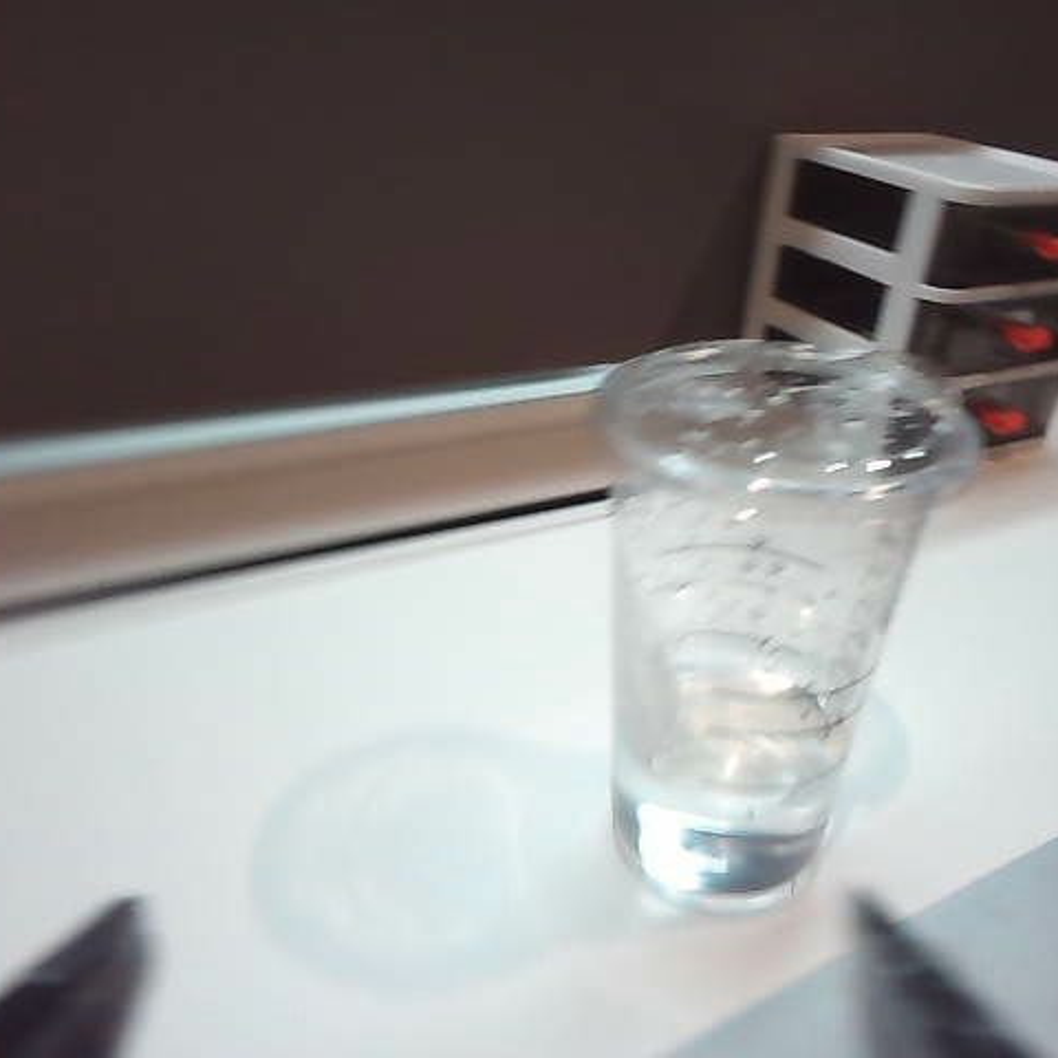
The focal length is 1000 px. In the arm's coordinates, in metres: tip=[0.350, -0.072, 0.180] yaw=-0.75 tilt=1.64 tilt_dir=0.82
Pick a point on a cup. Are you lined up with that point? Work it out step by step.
Cup: at (774, 620)
Going straight down, the gripper lands: below the picture
Error right in the picture ~ 0.054 m
Error up in the picture ~ 0.136 m
Picture right, in the arm's axes = (cos(yaw), sin(yaw)) = (cos(-0.75), sin(-0.75)) = (0.732, -0.682)
Picture up, in the arm's axes = (-sin(yaw), cos(yaw)) = (0.682, 0.732)
Move = error right * picture right + error up * picture up = 0.054 * (0.732, -0.682) + 0.136 * (0.682, 0.732) = (0.132, 0.063) m
Goal = tip + move = (0.350, -0.072) + (0.132, 0.063) = (0.482, -0.009) m
Length of the move = sqrt(0.132**2 + 0.063**2) = 0.146 m
Lined up (within 0.02 m)? 0.146 >= 0.02, so no
